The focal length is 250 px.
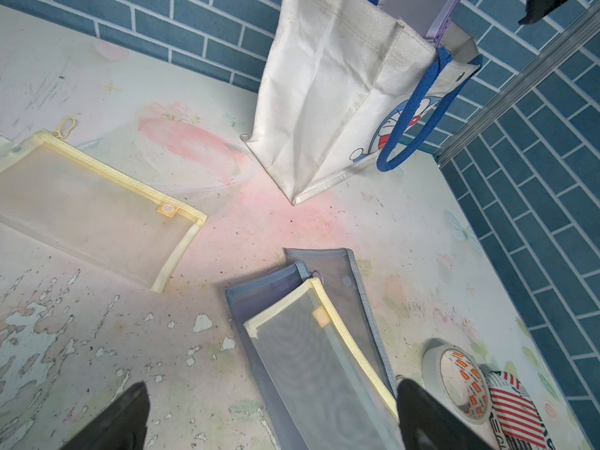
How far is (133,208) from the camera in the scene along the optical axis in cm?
28.9

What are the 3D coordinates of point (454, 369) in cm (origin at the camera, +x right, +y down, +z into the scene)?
(22.9, 20.5, 39.5)

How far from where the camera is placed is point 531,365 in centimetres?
49.9

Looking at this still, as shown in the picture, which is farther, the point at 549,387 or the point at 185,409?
the point at 549,387

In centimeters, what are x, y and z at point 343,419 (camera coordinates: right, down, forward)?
(4.8, 20.6, 28.0)

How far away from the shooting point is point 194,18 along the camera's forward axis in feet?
1.490

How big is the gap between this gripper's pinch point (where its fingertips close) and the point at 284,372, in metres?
0.208

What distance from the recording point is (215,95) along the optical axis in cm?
47.7

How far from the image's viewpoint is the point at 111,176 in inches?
11.67

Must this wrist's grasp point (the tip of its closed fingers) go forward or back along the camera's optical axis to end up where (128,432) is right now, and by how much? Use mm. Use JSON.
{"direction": "back", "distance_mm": 22}

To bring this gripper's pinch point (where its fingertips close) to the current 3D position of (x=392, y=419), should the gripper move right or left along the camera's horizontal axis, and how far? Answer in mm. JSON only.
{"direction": "right", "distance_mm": 121}

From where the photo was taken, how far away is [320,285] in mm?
347

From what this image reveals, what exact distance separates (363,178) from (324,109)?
0.235 meters

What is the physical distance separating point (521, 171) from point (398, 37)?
592 mm

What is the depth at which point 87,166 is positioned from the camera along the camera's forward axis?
0.289 metres

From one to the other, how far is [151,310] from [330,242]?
0.270 meters

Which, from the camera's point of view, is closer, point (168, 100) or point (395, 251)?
point (168, 100)

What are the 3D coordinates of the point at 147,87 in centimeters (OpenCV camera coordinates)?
(-25.4, -21.3, 40.8)

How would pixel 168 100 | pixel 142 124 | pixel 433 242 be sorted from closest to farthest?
pixel 142 124
pixel 168 100
pixel 433 242

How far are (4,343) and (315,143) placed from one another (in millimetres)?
385

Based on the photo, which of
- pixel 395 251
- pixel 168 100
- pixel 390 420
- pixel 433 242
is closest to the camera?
pixel 390 420

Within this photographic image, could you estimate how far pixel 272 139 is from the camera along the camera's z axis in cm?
42.4

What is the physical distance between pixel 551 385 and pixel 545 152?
45.7cm

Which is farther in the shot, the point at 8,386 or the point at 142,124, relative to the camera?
the point at 142,124

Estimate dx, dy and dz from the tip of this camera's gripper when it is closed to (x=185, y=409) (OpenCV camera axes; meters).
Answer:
(-0.097, 0.105, 0.125)

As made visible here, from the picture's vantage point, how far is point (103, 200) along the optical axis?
0.907 ft

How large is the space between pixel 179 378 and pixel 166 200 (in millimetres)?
199
